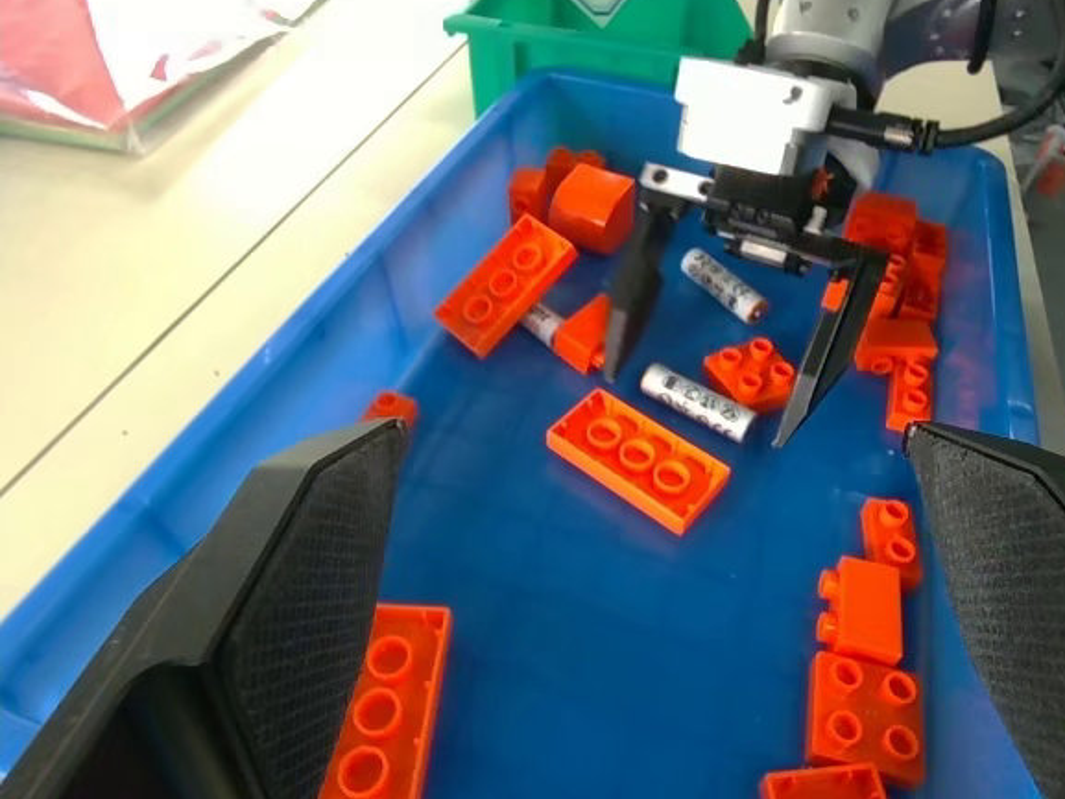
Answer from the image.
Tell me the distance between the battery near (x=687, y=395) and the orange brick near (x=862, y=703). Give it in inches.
4.6 inches.
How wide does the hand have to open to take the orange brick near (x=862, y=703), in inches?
1.2 inches.
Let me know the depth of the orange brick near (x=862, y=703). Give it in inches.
7.9 inches.
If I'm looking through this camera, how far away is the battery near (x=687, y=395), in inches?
10.6 inches.
